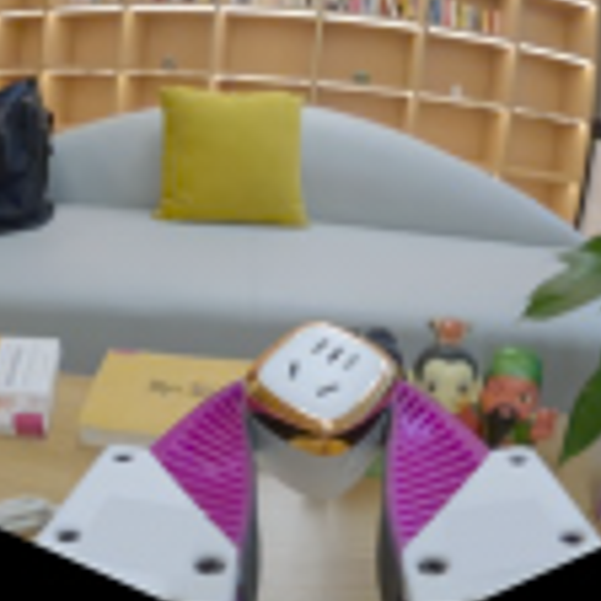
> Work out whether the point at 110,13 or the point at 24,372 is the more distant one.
The point at 110,13.
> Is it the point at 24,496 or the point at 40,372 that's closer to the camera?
The point at 24,496.
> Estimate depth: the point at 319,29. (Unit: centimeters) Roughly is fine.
220 cm.
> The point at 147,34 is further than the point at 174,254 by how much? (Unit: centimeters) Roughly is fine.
140 cm.
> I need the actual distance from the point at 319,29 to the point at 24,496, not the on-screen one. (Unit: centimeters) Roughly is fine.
250 cm.
